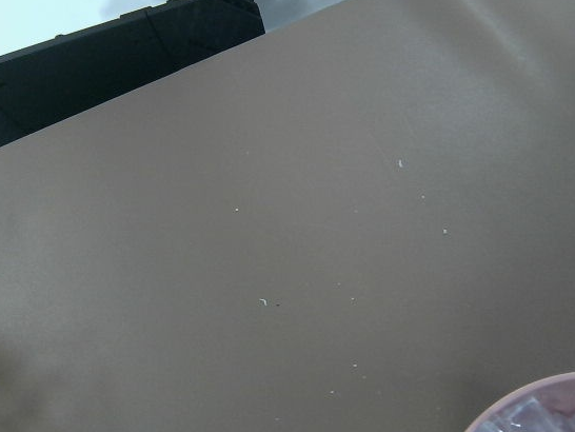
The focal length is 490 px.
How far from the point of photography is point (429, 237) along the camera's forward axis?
38.7 centimetres

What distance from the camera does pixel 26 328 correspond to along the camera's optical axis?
407 millimetres

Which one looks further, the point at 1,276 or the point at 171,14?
the point at 171,14

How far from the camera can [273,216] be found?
0.416 metres

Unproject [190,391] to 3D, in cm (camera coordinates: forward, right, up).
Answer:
(36.5, -7.2, -13.0)

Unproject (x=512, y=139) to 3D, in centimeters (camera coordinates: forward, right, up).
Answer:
(41.2, 19.3, 6.5)

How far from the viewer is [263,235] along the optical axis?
0.410 m

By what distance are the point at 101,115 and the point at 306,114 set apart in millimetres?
205

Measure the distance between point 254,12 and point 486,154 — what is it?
0.902ft

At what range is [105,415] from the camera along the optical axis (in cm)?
36.7

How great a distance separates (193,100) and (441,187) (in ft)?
0.823

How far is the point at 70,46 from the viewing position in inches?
19.06

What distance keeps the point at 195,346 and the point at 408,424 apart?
16.6 centimetres

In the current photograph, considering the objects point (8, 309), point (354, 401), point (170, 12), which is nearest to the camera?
point (354, 401)

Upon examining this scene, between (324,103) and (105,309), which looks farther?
(324,103)

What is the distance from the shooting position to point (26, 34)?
71.8 cm

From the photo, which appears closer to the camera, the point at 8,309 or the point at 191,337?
the point at 191,337

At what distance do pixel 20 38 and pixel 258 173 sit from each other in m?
0.502

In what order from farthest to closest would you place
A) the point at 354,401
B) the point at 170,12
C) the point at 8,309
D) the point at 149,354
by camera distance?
1. the point at 170,12
2. the point at 8,309
3. the point at 149,354
4. the point at 354,401

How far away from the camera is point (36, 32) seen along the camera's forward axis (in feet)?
2.352

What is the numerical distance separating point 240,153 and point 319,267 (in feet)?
0.436

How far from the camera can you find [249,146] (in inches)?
17.73

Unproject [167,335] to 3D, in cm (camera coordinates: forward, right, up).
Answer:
(38.6, -9.3, -9.3)
